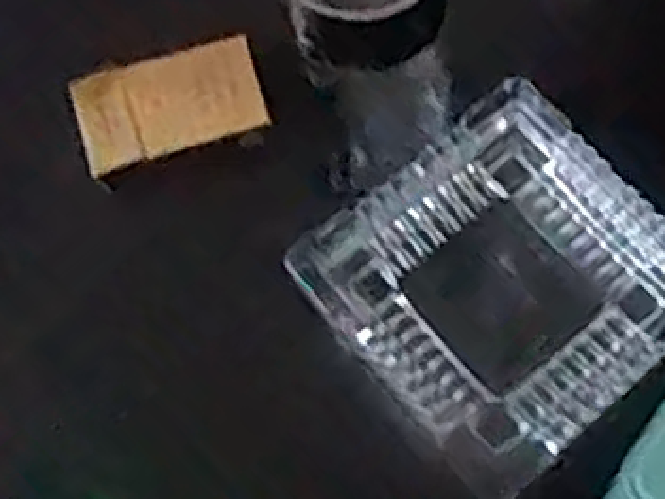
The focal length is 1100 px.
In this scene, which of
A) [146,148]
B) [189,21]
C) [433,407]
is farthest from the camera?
[189,21]

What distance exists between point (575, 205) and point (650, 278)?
2.05 inches

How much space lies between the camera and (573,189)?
527 millimetres

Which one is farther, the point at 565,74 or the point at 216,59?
the point at 565,74

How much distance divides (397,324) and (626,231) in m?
0.118

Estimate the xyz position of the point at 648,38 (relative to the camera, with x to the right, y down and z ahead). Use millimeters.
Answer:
(210, -140, 704)

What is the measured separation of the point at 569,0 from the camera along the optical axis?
704 millimetres

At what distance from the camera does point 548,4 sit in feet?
2.312

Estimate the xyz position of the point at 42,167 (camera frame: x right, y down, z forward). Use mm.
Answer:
(-171, -50, 676)

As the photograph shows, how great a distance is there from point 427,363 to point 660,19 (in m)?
0.328

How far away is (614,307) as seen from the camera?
0.512 metres

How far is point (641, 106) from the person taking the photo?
2.320 ft

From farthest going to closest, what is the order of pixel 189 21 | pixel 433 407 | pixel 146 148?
pixel 189 21 → pixel 146 148 → pixel 433 407

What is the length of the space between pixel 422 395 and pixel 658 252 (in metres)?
0.129

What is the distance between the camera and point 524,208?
53.6 centimetres

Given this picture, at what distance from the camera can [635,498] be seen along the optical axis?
0.357m

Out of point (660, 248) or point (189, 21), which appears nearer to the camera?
point (660, 248)

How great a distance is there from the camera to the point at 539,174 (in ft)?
1.760

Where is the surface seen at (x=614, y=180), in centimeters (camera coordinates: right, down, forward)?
(13.5, -3.3, 51.4)

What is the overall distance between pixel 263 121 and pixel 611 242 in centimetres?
18.3

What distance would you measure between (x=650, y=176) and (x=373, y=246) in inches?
10.32

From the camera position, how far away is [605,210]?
51.9cm
